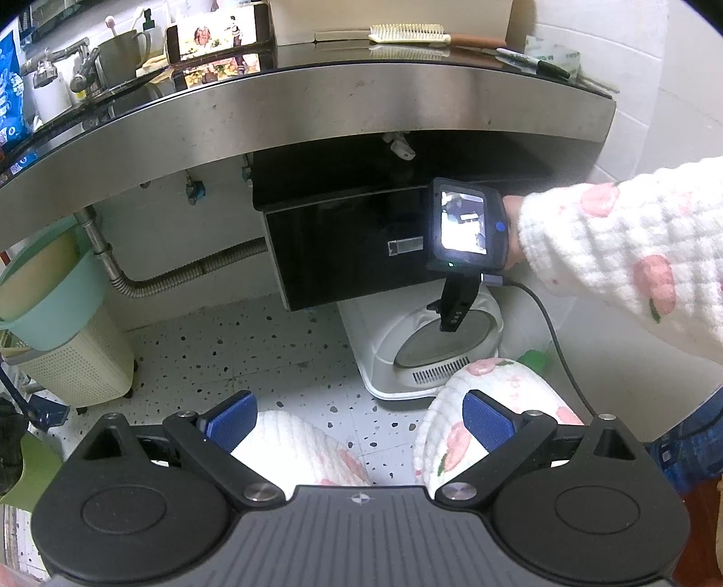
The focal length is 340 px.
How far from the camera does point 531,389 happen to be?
304 millimetres

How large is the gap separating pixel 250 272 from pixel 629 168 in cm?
102.4

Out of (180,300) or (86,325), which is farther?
(180,300)

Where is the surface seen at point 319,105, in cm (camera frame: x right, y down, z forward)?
(-3.8, -18.4, 25.4)

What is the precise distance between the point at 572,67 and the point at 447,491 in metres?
0.531

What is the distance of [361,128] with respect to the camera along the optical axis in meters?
0.283

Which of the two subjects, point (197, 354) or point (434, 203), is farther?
point (197, 354)

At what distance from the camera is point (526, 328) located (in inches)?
26.94

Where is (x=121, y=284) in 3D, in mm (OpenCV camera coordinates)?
(-519, -66, 588)

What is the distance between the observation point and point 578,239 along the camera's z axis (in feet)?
0.739

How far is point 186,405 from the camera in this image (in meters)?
0.865

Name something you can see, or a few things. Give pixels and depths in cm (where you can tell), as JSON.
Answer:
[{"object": "cream basket", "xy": [76, 366], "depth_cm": 63.8}, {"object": "speckled floor", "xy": [253, 342], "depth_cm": 100.4}, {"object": "metal cup", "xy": [118, 53]}, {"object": "phone", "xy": [217, 32]}, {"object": "black drawer", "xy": [348, 252], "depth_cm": 49.1}, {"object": "pen", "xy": [533, 62], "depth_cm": 31.7}]

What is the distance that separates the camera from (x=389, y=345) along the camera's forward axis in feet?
2.188

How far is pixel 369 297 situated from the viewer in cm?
72.4

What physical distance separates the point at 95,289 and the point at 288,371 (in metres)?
0.572

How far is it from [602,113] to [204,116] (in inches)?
18.94

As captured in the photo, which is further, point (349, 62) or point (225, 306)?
point (225, 306)

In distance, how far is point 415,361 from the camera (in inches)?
28.95
